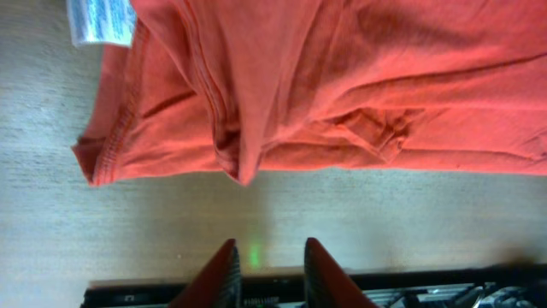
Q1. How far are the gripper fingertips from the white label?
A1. My estimate: 0.123 m.

